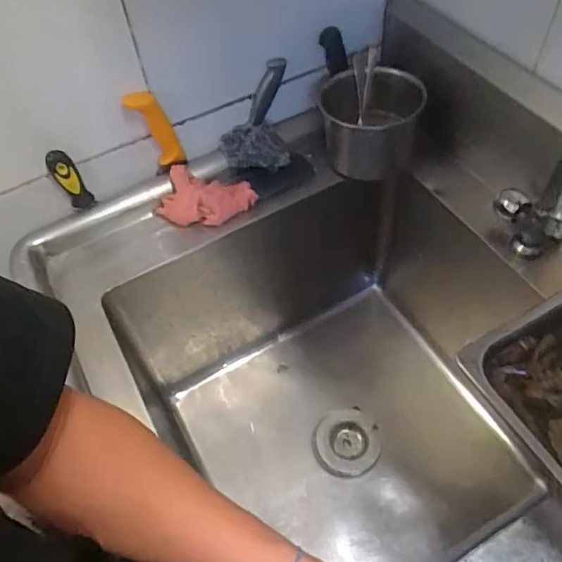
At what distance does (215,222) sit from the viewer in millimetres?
794

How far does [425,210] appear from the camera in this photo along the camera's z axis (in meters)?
0.909

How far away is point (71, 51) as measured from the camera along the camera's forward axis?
2.063ft

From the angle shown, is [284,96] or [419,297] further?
[419,297]

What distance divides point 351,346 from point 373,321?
0.069 meters

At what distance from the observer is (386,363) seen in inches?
42.93

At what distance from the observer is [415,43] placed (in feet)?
2.420

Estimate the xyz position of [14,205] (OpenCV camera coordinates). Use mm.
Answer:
(-375, -107, 758)

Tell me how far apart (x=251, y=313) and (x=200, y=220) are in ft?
0.852

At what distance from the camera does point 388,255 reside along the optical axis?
1029mm

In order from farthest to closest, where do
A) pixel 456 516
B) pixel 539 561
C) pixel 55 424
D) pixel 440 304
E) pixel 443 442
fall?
pixel 440 304 → pixel 443 442 → pixel 456 516 → pixel 539 561 → pixel 55 424

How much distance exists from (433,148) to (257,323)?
45.0 cm

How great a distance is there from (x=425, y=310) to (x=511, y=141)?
0.486 m

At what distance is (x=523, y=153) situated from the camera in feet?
2.383

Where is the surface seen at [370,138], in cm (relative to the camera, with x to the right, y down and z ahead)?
(12.6, -20.2, 76.3)

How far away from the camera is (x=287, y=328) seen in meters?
1.072

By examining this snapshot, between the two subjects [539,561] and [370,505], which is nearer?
[539,561]

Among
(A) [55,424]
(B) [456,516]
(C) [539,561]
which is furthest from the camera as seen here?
(B) [456,516]

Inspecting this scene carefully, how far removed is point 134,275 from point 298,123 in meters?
0.372

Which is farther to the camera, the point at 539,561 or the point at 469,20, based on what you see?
the point at 469,20

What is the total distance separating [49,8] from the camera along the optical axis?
60.6cm

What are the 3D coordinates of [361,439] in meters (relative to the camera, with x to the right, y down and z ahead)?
(0.142, 0.280, 0.950)

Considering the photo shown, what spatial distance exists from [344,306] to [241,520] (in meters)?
0.748
